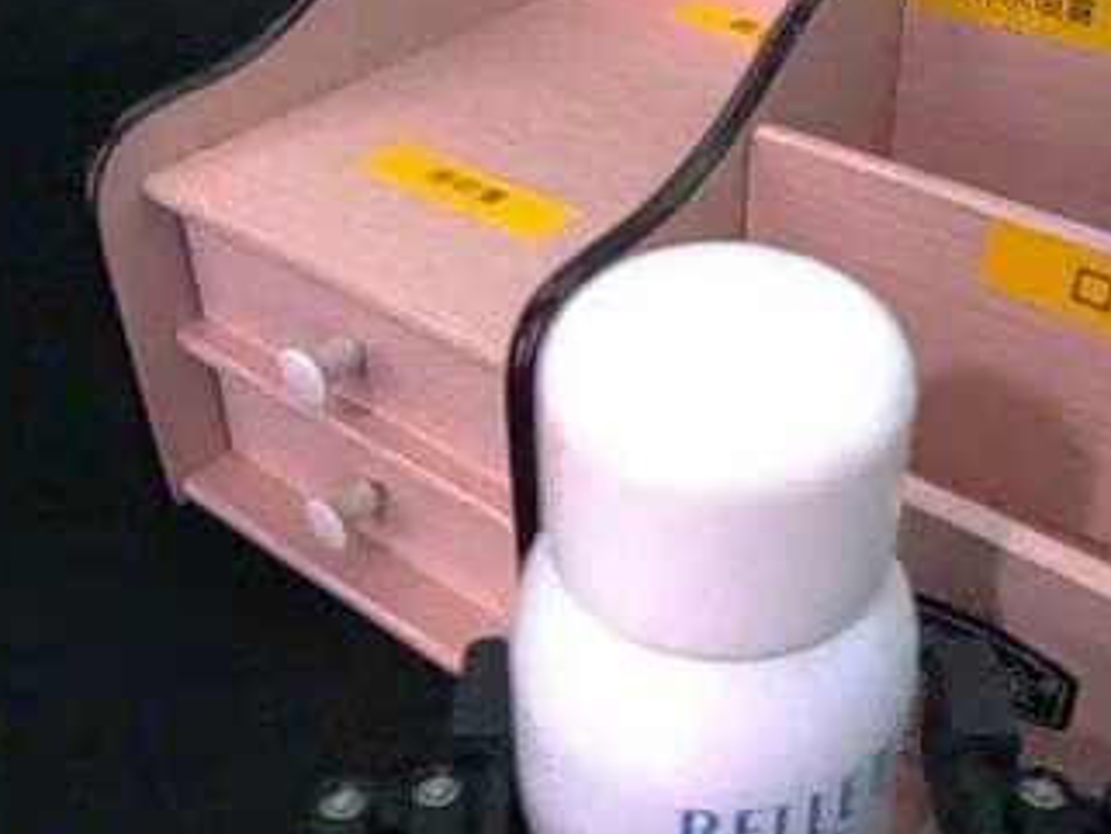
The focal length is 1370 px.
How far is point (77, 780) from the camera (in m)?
0.255
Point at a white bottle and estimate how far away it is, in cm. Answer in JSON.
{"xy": [718, 603], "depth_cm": 11.6}
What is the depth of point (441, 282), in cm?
24.9
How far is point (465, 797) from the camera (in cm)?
13.6
